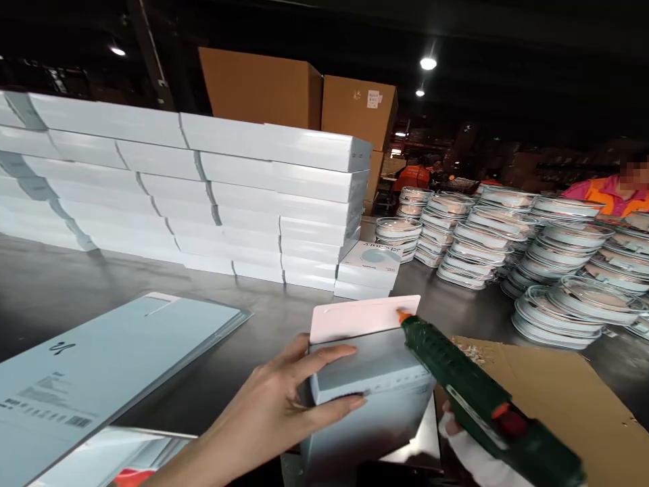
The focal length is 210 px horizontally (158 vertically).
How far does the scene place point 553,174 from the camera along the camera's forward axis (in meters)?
3.63

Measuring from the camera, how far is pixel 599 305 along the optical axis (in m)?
0.30

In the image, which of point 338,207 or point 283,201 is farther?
point 283,201

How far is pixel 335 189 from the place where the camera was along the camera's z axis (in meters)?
0.38

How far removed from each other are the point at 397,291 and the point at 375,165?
1.45m

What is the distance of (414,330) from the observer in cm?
20.5

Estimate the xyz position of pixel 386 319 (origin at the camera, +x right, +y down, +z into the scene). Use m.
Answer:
(0.076, 0.123, 0.253)

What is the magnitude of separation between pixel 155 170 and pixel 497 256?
807 millimetres

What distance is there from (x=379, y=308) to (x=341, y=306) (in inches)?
1.85

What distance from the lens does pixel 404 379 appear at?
0.665ft

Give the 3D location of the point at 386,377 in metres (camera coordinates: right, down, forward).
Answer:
(0.060, 0.172, 0.198)

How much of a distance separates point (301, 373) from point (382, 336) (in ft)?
0.32

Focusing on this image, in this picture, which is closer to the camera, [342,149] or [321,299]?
[342,149]

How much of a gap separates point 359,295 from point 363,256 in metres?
0.13

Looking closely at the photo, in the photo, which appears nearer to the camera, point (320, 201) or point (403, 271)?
point (320, 201)

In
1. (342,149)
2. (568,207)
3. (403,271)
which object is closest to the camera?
(342,149)

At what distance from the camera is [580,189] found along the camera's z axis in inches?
33.15

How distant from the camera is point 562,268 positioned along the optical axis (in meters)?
0.40

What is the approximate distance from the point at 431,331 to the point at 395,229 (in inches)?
20.46

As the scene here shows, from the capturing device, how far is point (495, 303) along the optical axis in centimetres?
57.6

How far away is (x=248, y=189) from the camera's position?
468 millimetres

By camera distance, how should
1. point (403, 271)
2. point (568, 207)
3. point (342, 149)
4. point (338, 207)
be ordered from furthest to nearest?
1. point (403, 271)
2. point (568, 207)
3. point (338, 207)
4. point (342, 149)

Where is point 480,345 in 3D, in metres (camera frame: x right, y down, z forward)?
(0.319, 0.284, 0.377)
